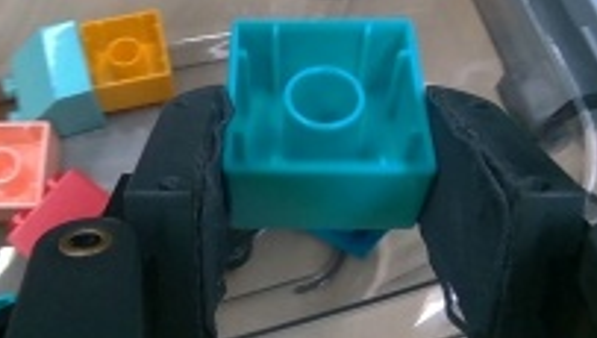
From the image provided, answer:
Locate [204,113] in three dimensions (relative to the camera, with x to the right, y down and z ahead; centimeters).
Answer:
(-1.5, -0.9, 9.9)

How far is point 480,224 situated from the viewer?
0.08 metres

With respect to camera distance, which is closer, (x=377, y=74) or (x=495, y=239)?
(x=495, y=239)

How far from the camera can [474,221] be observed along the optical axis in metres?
0.09

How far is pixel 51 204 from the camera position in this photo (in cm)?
20.9

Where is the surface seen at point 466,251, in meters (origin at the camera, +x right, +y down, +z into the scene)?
(0.022, 0.011, 0.088)

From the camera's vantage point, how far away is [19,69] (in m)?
0.23

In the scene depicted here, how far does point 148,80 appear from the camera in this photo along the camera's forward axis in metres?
0.24

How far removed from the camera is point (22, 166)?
0.722 feet

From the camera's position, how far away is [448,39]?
29.0 cm

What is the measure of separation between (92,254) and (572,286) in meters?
0.06

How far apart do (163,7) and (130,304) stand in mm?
238

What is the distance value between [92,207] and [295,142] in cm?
12.6

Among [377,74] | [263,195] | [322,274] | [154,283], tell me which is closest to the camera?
[154,283]

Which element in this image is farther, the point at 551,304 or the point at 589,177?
the point at 589,177

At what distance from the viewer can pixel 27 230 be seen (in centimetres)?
20.6

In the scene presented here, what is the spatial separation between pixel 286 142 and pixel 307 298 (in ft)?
0.45
